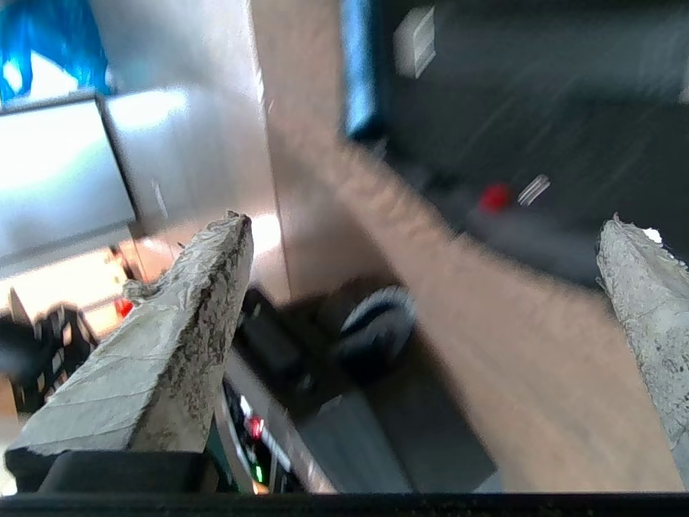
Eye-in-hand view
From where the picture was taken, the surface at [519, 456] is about 57.6 cm away.
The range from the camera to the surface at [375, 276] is 69.4 cm.
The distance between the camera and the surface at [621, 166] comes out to 33.5 cm.
